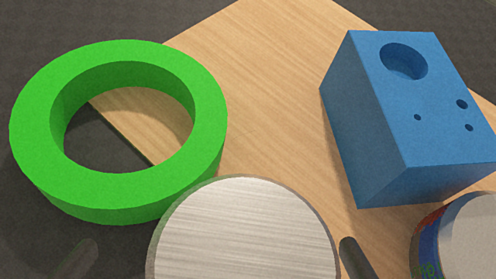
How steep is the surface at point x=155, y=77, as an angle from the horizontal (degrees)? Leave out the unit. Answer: 90
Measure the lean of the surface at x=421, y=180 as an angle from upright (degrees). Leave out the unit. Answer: 0
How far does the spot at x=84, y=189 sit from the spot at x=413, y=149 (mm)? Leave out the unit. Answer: 158
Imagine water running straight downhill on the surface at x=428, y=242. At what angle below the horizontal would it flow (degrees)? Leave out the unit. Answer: 90
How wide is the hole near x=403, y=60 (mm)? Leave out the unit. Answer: 30
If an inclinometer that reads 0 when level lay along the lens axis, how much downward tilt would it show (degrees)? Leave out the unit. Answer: 57
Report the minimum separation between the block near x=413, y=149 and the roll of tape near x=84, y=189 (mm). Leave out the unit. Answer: 75
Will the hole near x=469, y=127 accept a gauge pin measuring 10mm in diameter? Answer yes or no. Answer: No
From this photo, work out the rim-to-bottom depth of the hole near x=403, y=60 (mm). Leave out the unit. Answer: 12
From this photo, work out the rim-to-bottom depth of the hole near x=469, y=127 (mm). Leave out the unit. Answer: 3
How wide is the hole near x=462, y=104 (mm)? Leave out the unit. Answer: 7
